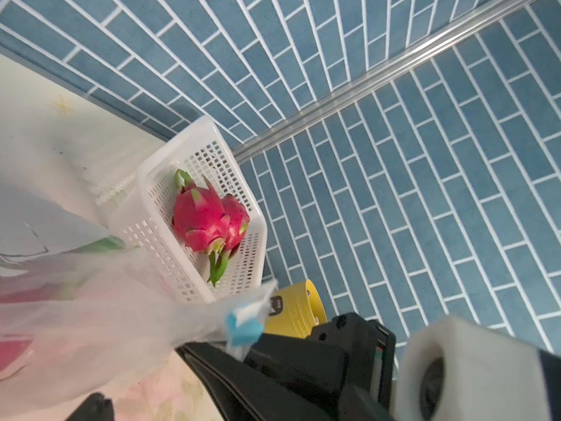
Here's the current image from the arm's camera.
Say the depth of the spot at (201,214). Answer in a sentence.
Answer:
The spot at (201,214) is at a depth of 45.3 centimetres.
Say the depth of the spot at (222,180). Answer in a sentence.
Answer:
The spot at (222,180) is at a depth of 62.6 centimetres.
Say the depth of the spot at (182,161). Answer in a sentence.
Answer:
The spot at (182,161) is at a depth of 59.1 centimetres.
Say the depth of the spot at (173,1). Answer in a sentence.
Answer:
The spot at (173,1) is at a depth of 38.8 centimetres.
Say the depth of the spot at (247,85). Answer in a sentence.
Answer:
The spot at (247,85) is at a depth of 60.8 centimetres.
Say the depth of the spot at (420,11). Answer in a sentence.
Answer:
The spot at (420,11) is at a depth of 63.3 centimetres.
